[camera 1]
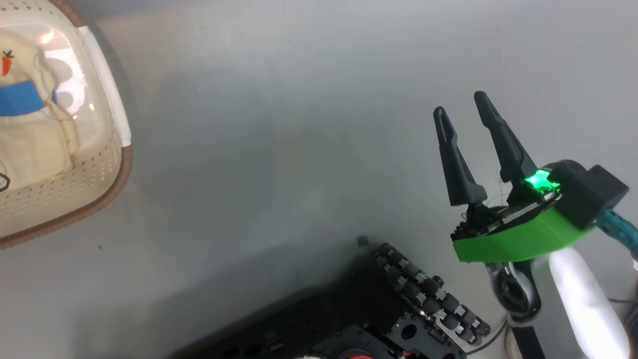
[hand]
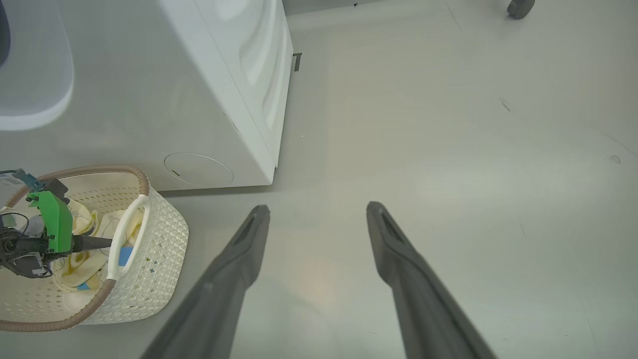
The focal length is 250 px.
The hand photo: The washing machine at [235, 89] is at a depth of 312mm.
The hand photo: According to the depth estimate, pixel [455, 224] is 381mm from the camera.
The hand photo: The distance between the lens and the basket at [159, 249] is 353mm.
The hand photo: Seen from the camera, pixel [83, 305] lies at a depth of 403mm.
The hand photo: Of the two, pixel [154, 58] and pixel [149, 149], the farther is pixel [149, 149].
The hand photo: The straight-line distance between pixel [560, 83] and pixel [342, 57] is 481mm.
